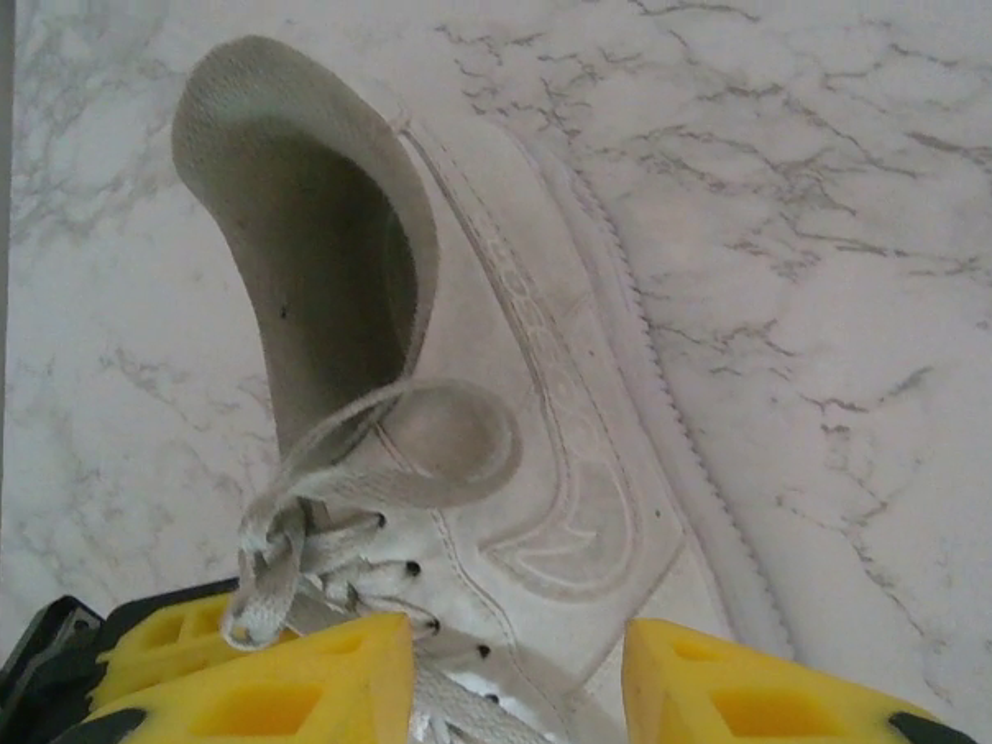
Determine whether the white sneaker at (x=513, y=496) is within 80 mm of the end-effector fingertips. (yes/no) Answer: Yes.
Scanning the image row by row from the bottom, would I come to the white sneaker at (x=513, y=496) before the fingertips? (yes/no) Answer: No.
